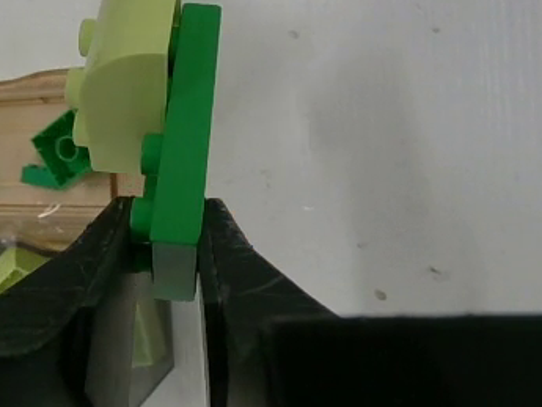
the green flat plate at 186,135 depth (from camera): 12 cm
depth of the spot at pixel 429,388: 3 cm
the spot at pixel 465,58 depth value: 28 cm
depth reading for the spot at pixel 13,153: 34 cm
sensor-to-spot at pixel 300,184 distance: 30 cm
